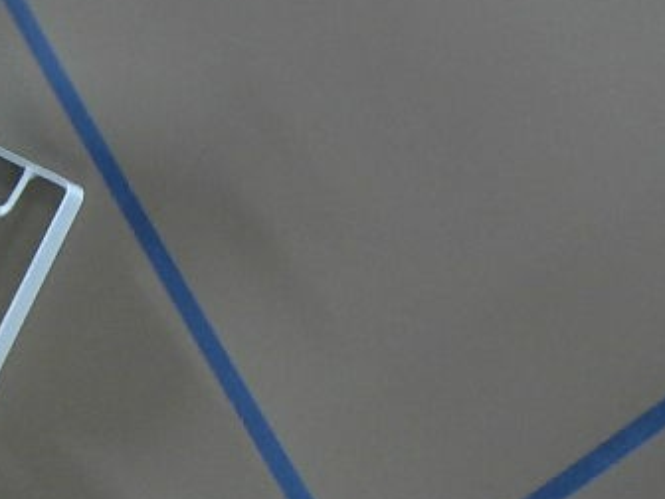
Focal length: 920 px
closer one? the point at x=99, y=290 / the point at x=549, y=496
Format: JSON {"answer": "point at x=549, y=496"}
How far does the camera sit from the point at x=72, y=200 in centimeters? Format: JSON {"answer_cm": 45.7}
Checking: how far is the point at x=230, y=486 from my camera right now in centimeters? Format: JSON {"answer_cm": 42.1}
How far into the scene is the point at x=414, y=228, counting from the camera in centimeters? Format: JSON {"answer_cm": 41.9}
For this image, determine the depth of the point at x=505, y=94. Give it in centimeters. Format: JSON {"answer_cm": 41.8}
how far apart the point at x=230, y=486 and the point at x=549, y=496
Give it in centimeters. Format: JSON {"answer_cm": 14.0}
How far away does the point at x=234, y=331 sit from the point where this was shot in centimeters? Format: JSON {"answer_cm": 43.2}
